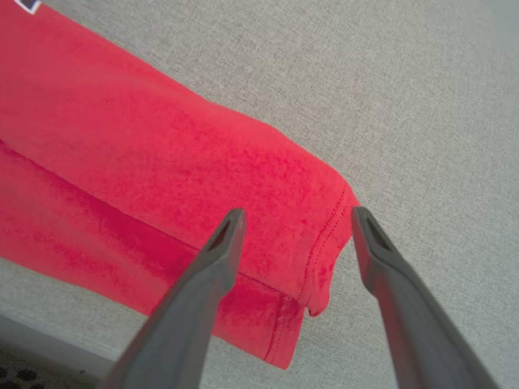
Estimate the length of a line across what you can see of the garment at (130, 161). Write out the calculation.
Real size ≈ 13.8 cm
Opposite edges: (81, 286), (165, 76)
Size in the image = √((165 − 81)² + (286 − 76)²) = 226 px
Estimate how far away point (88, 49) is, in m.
0.151
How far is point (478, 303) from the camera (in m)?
0.234
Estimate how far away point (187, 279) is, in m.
0.073
